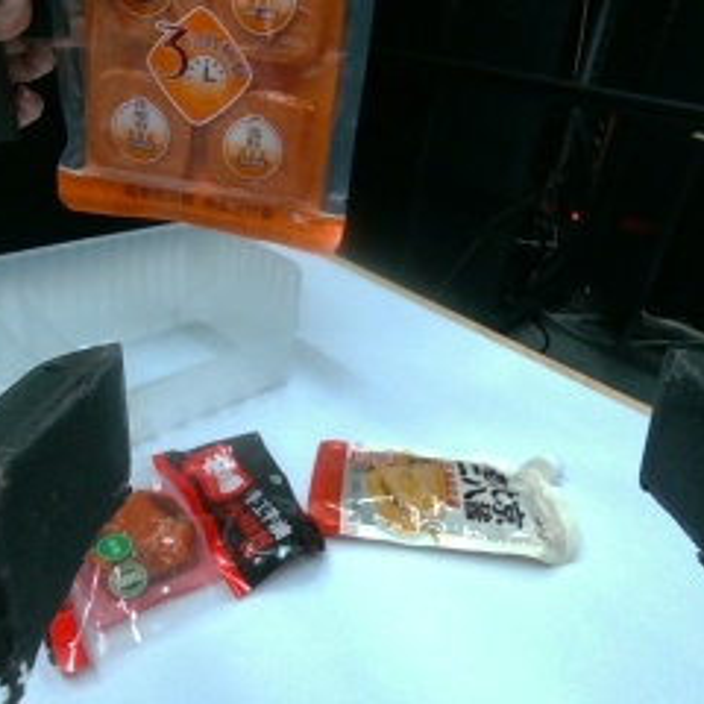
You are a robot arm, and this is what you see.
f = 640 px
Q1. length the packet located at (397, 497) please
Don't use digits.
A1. Sixteen centimetres.

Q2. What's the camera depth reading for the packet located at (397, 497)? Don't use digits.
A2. Thirty-eight centimetres.

